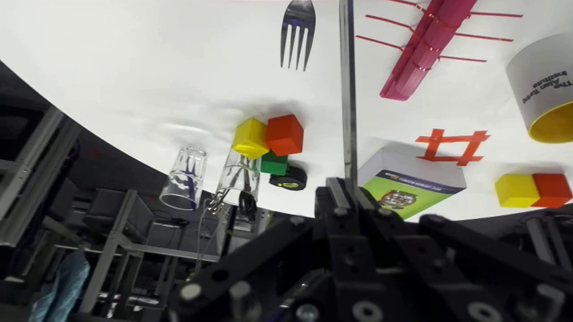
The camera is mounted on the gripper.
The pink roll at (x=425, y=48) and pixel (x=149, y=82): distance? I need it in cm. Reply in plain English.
As the crow flies, the pink roll at (x=425, y=48) to pixel (x=149, y=82) is 40.9 centimetres.
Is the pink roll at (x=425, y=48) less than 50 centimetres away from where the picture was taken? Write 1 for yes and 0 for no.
1
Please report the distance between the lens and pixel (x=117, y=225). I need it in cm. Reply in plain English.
The estimated depth of pixel (x=117, y=225) from the camera is 259.1 centimetres.
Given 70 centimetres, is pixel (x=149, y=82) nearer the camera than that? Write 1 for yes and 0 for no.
1
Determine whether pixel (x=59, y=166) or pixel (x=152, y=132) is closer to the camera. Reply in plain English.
Of the two, pixel (x=59, y=166) and pixel (x=152, y=132), the one nearest the camera is pixel (x=152, y=132).
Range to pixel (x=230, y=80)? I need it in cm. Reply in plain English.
The camera depth at pixel (x=230, y=80) is 47.2 centimetres.
